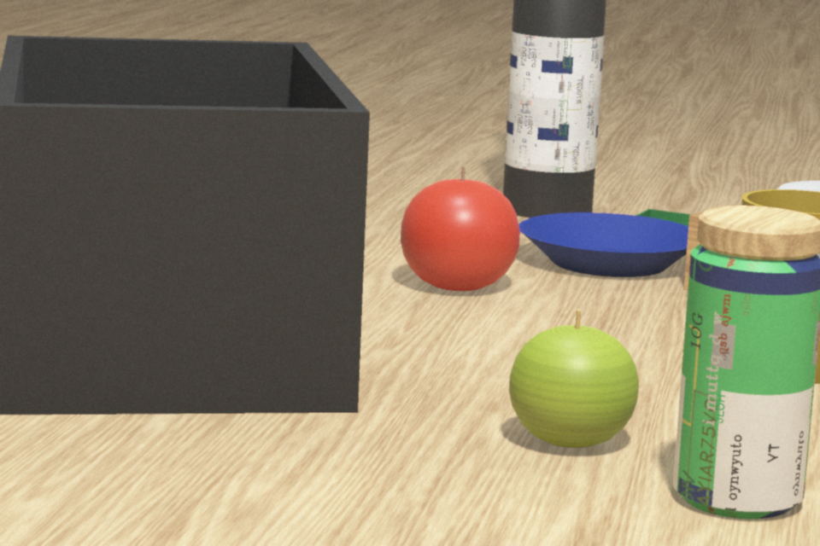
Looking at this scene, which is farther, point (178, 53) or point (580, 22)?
point (580, 22)

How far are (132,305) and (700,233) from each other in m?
0.317

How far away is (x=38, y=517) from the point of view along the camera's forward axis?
973mm

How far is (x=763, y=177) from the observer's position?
1939mm

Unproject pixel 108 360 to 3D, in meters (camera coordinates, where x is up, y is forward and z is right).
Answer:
(-0.048, 1.126, -0.164)

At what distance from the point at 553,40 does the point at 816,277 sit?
2.321ft

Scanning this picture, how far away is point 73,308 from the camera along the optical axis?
1116 mm

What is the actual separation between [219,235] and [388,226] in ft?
1.757

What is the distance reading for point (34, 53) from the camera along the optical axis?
4.485ft

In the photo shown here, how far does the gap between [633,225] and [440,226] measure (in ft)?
0.809

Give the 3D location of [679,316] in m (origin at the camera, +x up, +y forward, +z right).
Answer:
(-0.030, 1.402, 0.183)

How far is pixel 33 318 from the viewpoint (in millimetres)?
1114

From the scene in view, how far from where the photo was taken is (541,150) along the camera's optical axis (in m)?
1.689

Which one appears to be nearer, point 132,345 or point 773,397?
point 773,397

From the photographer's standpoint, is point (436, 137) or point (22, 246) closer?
point (22, 246)

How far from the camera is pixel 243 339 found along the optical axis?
113.6cm

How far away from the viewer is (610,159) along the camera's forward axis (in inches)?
78.68
